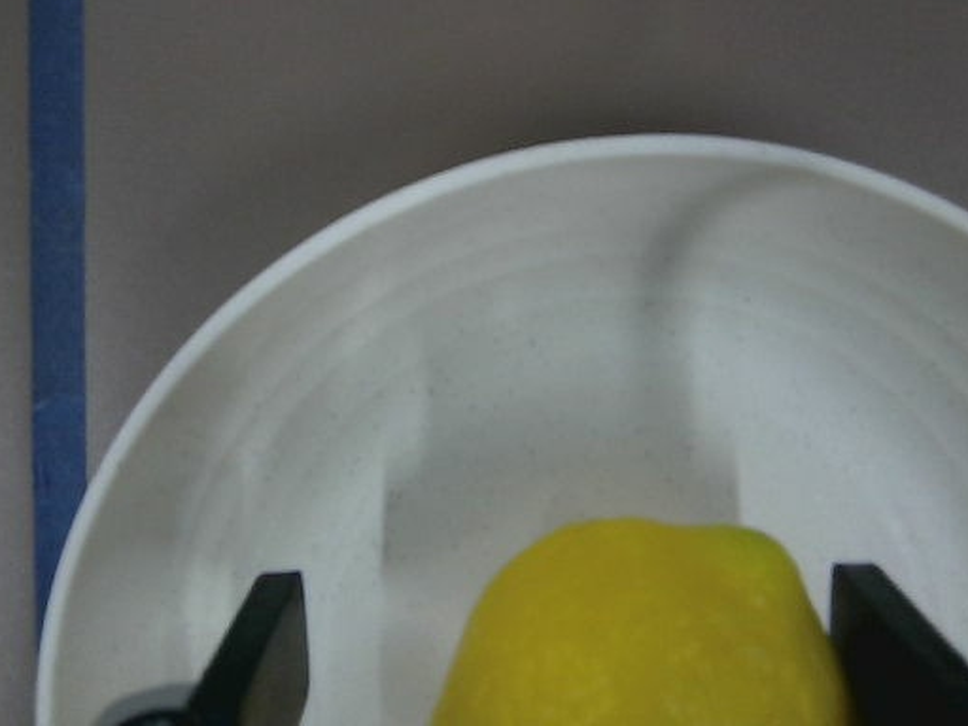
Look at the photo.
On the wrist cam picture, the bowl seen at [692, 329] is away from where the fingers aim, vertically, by five centimetres up.
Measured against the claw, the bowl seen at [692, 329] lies right.
